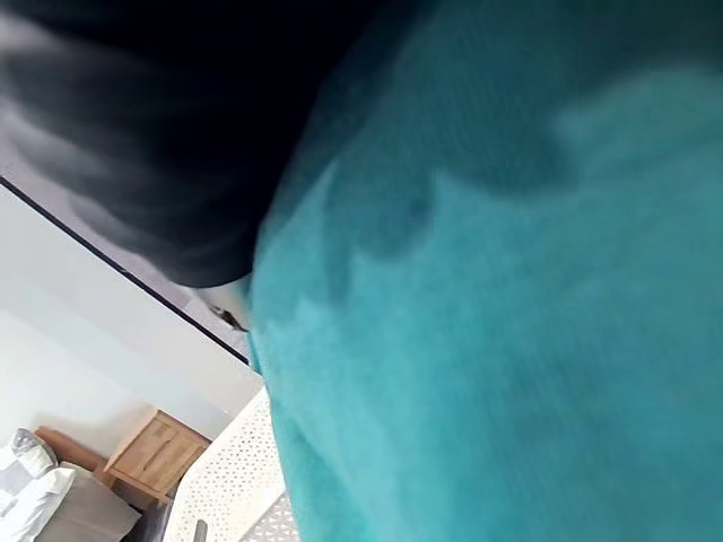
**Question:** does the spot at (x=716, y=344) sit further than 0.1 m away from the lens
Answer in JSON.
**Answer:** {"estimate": false}

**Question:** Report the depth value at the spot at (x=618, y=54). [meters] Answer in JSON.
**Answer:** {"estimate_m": 0.068}

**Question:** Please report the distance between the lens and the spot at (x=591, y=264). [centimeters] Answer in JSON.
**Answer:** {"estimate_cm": 7.5}

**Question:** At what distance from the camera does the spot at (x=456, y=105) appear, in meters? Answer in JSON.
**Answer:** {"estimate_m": 0.077}

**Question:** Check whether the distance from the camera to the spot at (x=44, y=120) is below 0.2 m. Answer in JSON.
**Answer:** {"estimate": true}

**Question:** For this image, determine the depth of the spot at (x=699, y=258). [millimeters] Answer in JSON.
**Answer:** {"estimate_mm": 67}

